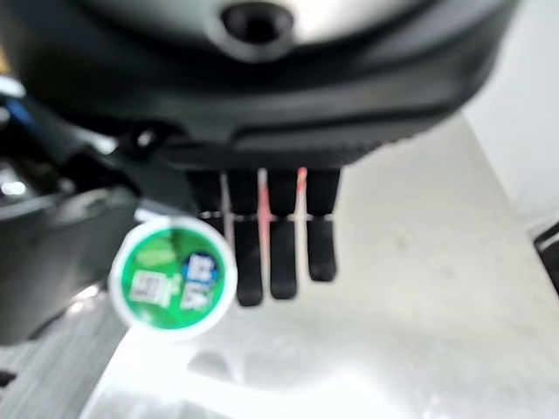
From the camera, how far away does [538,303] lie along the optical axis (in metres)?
0.401

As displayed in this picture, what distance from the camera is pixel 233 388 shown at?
255mm

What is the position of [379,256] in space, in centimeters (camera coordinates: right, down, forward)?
(15.6, 6.0, 40.4)

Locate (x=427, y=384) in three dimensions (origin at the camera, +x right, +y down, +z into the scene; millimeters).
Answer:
(166, 187, 291)

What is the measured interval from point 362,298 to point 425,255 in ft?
0.502

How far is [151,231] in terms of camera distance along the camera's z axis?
0.405 ft

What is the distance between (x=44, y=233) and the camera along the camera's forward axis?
0.061m

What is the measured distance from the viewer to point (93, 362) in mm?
838

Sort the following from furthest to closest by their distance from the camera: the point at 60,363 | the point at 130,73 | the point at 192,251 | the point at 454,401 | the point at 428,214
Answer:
the point at 60,363
the point at 428,214
the point at 454,401
the point at 192,251
the point at 130,73

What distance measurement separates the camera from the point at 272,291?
4.62 inches

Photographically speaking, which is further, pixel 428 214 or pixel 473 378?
pixel 428 214

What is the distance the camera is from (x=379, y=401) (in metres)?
0.271

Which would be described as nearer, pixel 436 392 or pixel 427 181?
pixel 436 392

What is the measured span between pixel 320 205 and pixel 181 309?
0.255ft

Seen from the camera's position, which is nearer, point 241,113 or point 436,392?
point 241,113

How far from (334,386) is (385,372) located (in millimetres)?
63

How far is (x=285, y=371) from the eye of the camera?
0.273 meters

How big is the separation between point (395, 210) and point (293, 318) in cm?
29.3

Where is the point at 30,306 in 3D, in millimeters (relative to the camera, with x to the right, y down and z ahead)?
(-72, 26, 75)

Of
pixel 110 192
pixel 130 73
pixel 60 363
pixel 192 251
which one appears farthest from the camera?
pixel 60 363

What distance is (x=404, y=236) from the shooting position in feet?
1.451

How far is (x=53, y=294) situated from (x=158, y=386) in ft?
0.723

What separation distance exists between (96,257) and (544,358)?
516 millimetres
